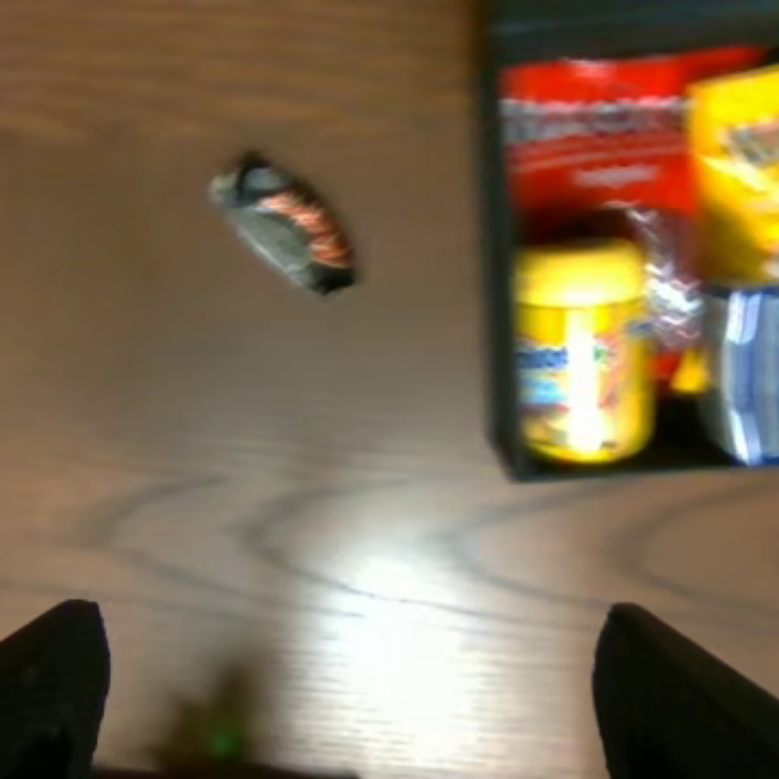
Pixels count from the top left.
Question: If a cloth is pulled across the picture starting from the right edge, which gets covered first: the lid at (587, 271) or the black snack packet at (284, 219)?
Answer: the lid

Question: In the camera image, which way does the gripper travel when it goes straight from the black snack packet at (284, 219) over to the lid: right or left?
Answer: right

